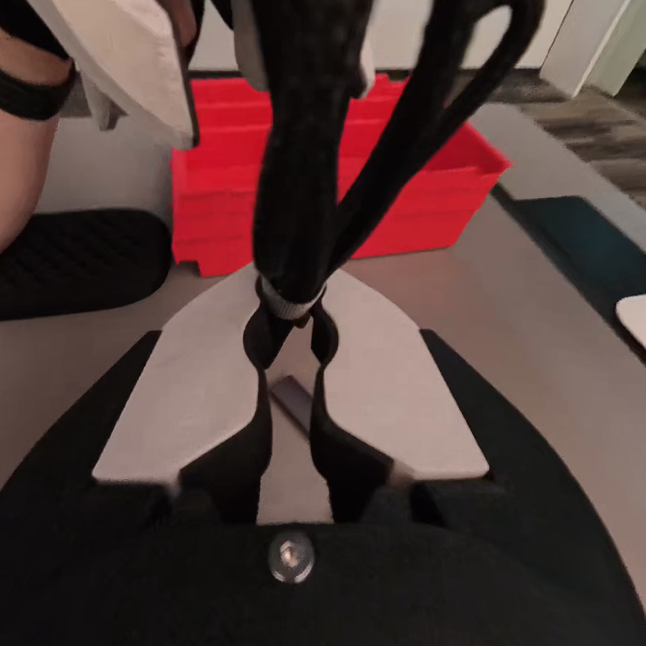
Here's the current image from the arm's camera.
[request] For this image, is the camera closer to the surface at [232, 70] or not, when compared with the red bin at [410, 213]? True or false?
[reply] false
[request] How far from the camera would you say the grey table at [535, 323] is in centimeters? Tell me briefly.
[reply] About 36.8 cm.
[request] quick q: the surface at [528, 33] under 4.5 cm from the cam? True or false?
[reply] false
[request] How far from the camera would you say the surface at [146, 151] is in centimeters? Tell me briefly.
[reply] The surface at [146, 151] sits about 47.6 cm away.
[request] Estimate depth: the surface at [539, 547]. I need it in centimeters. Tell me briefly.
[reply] Depth: 6.0 cm.
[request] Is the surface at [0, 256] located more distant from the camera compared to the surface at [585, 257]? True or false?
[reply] false
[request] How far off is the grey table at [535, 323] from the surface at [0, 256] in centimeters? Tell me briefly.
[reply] About 46.7 cm apart.
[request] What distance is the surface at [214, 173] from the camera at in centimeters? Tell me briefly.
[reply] Around 45.5 cm.
